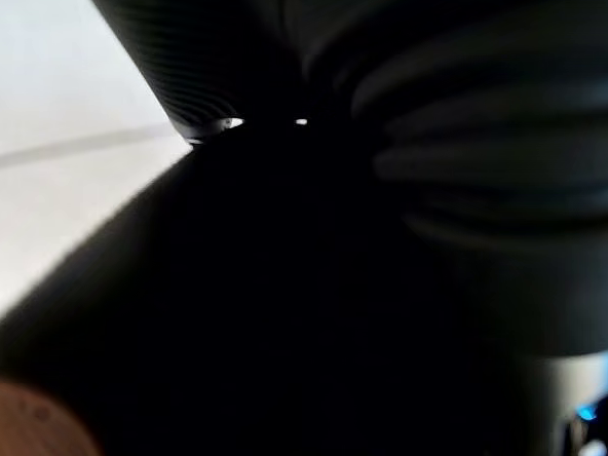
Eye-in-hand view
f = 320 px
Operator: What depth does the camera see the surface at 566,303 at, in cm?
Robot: About 7 centimetres from the camera.
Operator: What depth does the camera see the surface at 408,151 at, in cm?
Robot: About 8 centimetres from the camera.
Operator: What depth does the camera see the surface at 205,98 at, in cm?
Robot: About 13 centimetres from the camera.
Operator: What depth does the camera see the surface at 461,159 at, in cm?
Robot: About 7 centimetres from the camera.
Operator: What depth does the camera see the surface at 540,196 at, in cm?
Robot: About 7 centimetres from the camera.
